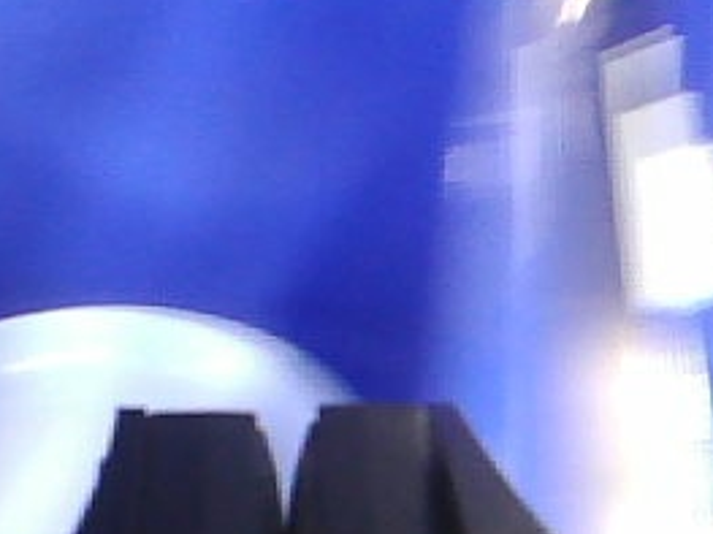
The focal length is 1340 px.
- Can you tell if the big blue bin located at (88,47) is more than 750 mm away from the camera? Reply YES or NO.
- NO
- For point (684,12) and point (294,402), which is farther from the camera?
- point (684,12)
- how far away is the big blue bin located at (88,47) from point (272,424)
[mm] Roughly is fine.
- approximately 162 mm
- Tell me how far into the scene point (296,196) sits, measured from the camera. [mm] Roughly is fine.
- approximately 542 mm
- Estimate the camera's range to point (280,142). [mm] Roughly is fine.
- approximately 529 mm
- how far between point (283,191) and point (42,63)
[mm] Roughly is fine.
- approximately 109 mm
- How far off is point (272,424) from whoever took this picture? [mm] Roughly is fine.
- approximately 490 mm
